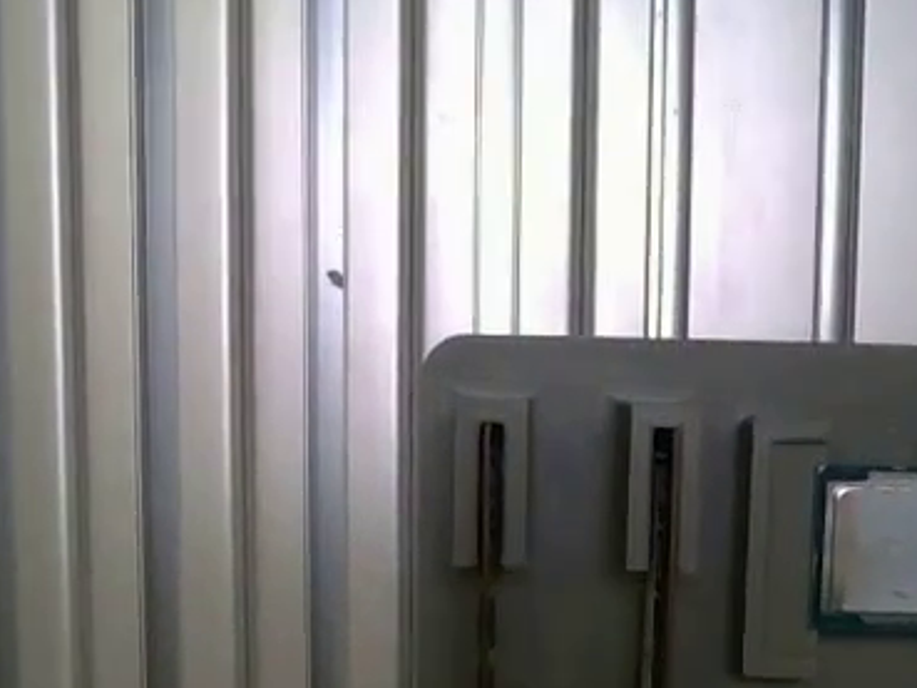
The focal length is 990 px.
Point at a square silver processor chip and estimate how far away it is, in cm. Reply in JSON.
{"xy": [898, 525], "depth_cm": 21.4}
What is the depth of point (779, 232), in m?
0.228
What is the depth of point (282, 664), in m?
0.238
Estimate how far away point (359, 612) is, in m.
0.236
